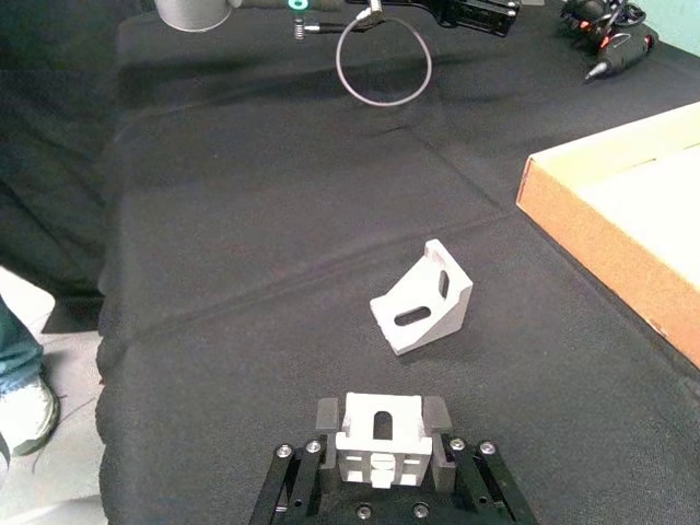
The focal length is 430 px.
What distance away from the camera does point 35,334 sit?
112.1cm

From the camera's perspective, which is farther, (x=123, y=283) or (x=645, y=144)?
(x=645, y=144)

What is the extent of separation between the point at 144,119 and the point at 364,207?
9.77 inches

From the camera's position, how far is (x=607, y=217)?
9.31 inches

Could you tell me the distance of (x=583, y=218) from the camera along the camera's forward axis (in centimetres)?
25.2

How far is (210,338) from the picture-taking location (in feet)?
0.780

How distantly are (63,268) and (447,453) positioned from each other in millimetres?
1196

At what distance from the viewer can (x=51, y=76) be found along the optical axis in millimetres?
782

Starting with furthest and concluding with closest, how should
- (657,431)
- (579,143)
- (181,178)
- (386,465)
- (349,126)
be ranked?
(349,126) > (181,178) > (579,143) > (657,431) > (386,465)

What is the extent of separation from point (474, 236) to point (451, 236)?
0.050ft

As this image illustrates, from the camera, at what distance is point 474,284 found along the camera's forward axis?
10.15 inches

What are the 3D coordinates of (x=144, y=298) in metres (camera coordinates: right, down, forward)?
(-0.124, 0.021, 0.260)

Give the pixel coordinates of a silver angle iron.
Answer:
[382, 429]

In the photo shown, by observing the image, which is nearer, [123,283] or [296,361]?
[296,361]

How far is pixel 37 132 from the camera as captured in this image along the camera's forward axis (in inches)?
32.84

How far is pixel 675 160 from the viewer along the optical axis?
0.335 m

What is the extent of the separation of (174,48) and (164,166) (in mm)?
256

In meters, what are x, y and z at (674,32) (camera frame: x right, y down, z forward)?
(0.380, -0.270, 0.500)
